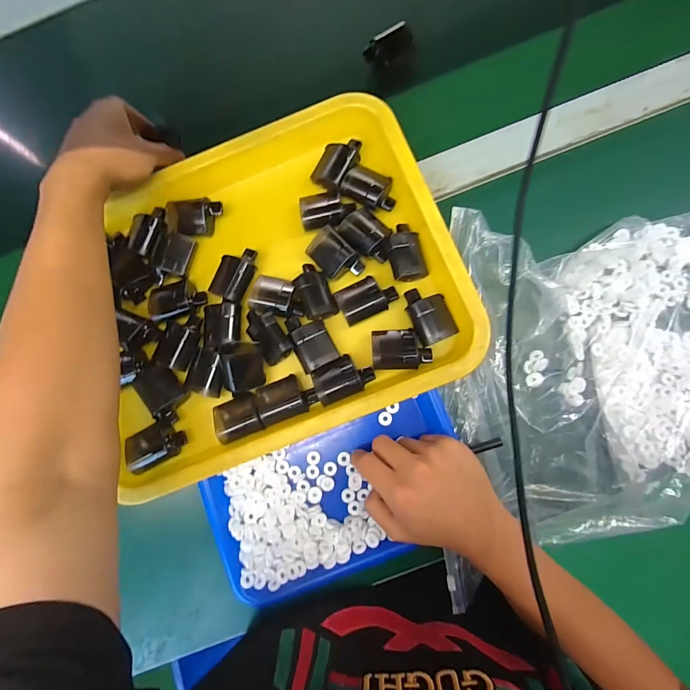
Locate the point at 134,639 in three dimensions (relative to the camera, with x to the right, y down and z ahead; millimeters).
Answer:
(-216, 302, 369)

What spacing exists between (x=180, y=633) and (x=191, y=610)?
0.021 metres

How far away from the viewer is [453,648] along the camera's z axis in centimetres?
29.3

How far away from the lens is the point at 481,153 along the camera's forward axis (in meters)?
0.400

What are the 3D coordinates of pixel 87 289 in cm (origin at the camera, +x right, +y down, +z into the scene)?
(-19.2, -4.1, 26.7)

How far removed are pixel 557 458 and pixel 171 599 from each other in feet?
1.393

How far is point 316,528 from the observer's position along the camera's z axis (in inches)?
13.78

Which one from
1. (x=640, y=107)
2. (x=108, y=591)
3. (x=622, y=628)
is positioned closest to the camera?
(x=108, y=591)

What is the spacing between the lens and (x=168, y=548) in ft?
1.302

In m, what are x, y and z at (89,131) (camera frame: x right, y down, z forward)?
(-0.224, -0.187, 0.315)

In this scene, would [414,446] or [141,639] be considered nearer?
[414,446]

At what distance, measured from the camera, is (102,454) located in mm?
248

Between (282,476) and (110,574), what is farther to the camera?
(282,476)

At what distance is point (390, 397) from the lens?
312 millimetres

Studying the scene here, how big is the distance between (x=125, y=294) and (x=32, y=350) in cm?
14.0

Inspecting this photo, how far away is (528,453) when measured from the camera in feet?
1.154

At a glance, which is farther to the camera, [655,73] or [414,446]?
[655,73]

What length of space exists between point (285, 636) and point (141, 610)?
0.206 metres

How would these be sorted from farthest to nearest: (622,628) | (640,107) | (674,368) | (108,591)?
(640,107), (674,368), (622,628), (108,591)

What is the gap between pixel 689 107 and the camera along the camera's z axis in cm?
39.6

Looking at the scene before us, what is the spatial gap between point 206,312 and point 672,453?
1.531 feet

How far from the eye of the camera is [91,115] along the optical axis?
0.322 m

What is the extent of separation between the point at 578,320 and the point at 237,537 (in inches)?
15.65
